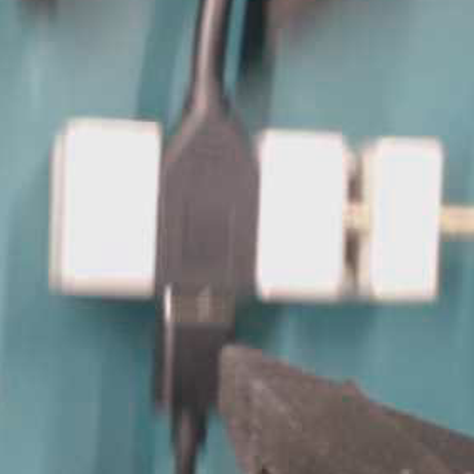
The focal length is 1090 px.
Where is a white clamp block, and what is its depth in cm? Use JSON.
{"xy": [401, 166], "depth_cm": 17.8}
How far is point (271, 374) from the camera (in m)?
0.133
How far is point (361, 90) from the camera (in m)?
0.201
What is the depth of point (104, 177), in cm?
16.6
